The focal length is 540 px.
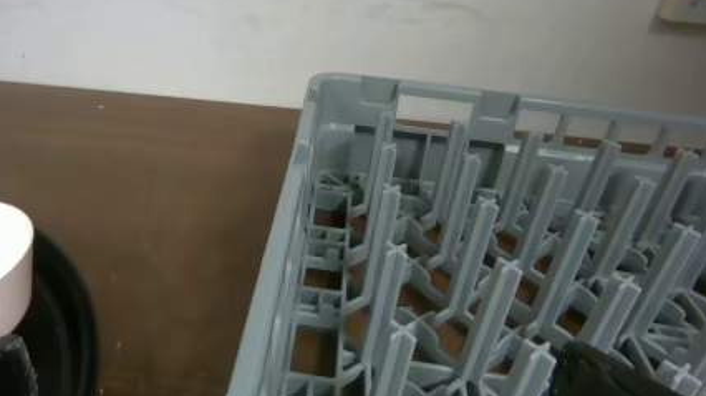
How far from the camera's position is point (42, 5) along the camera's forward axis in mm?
542

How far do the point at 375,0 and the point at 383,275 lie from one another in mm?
388

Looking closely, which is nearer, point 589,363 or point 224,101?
point 589,363

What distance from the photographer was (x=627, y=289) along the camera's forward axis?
10.50 inches

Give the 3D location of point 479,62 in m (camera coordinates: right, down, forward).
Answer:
(0.137, -0.150, 0.607)

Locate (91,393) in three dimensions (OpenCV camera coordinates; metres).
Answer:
(-0.129, 0.097, 0.256)

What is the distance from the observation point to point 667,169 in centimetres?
42.9

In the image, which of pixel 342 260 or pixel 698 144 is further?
pixel 698 144

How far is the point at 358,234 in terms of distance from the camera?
0.41 m

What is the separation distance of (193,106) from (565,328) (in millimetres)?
433

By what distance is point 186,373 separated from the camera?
29.5cm

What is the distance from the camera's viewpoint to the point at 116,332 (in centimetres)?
31.0

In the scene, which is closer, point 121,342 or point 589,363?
point 589,363

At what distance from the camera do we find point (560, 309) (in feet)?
1.23

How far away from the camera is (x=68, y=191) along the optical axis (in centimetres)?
42.4

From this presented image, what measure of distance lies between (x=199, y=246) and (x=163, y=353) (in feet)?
0.34

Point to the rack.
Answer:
(507, 254)

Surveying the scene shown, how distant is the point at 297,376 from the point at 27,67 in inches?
20.38
